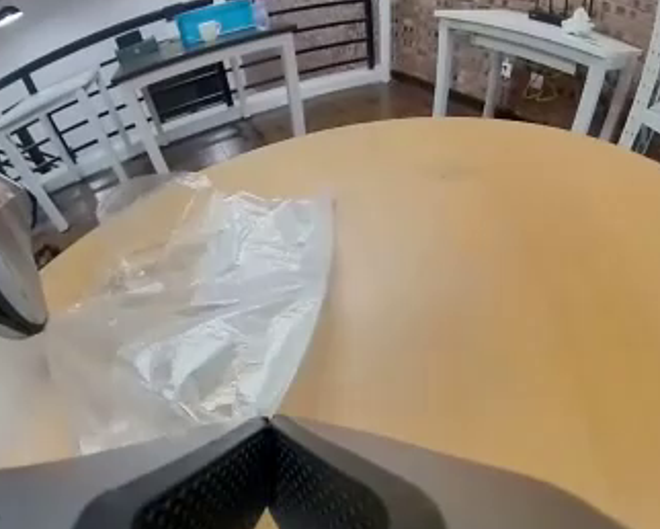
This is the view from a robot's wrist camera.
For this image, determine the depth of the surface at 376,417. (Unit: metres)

0.145 metres

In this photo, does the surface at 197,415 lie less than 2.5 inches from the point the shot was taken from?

no

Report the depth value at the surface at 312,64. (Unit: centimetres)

263.0 centimetres

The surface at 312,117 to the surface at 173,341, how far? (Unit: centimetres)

236.9 centimetres

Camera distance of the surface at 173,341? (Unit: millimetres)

168 millimetres

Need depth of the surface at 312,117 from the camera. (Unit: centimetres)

223.1 centimetres

